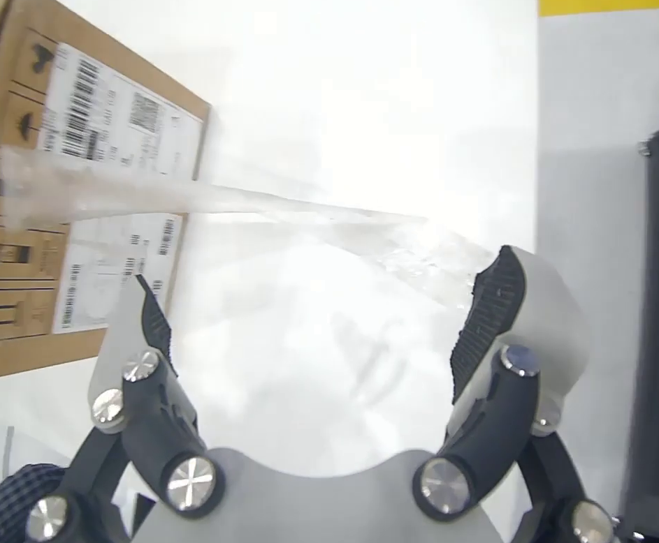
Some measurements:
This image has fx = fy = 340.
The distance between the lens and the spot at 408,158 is 24cm.
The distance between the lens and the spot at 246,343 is 29cm.
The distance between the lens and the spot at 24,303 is 23cm.
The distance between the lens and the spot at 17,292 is 22cm.
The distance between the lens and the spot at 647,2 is 68cm.
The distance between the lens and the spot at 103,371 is 9cm.
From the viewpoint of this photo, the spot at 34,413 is 39cm away.
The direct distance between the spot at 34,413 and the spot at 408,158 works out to 51cm.
